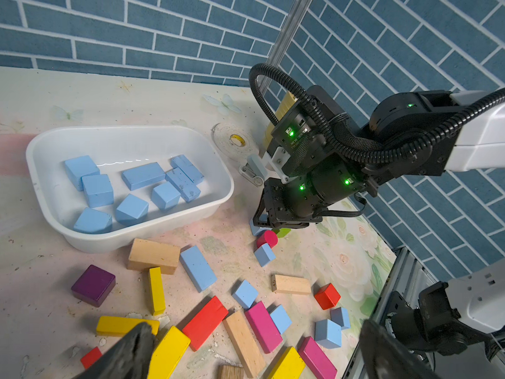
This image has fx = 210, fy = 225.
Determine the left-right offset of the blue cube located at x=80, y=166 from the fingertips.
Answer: 23.9 cm to the left
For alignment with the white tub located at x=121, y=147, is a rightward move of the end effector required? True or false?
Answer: false
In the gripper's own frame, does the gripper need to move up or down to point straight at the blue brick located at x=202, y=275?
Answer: down
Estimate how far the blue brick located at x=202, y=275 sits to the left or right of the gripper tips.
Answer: 7.6 cm to the left
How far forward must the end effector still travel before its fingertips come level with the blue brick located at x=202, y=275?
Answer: approx. 16.7 cm
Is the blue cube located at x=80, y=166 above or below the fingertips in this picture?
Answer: above
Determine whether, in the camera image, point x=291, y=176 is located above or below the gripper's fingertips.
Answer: above
